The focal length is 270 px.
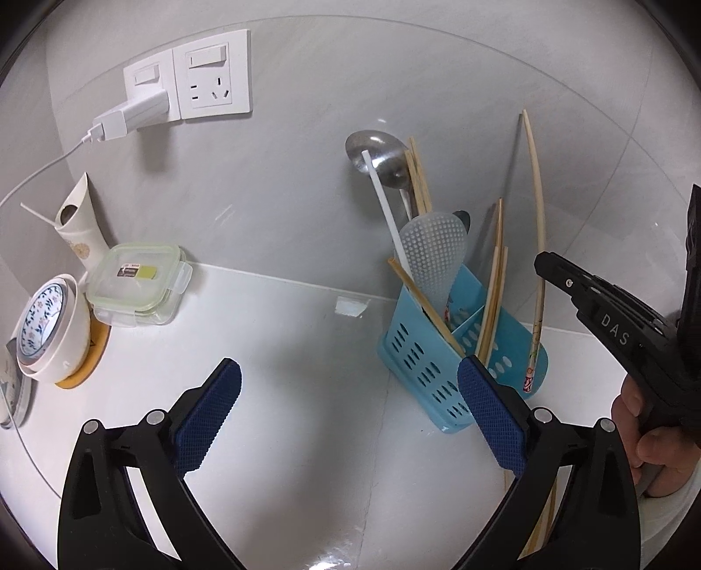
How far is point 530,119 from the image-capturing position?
0.535 ft

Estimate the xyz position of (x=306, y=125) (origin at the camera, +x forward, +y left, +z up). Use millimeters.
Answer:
(214, 38, 150)

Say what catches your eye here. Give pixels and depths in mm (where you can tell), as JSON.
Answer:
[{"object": "round mat", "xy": [98, 352]}, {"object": "steel ladle", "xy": [376, 158]}, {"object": "cream vase", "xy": [81, 228]}, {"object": "translucent rice paddle", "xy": [432, 254], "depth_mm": 215}, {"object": "blue slotted utensil caddy", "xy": [432, 364], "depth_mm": 245}, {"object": "white charger", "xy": [145, 109]}]

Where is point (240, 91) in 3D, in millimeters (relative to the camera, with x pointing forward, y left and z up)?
(185, 98, 181)

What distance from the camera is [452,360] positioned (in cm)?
21.3

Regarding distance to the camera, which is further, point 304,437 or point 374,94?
point 304,437

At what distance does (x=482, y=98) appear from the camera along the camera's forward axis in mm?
164

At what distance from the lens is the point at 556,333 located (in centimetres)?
37.6

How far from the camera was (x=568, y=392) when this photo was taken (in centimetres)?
30.5

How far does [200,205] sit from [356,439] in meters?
0.344

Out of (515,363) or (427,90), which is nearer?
(427,90)

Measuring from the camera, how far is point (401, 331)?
272 millimetres

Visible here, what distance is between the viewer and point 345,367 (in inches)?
12.67

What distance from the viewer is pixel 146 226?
347 millimetres

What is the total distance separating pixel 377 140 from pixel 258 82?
4.96 inches

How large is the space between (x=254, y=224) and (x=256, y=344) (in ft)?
0.501

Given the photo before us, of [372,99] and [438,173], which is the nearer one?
[372,99]

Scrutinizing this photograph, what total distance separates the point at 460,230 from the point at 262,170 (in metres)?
0.207
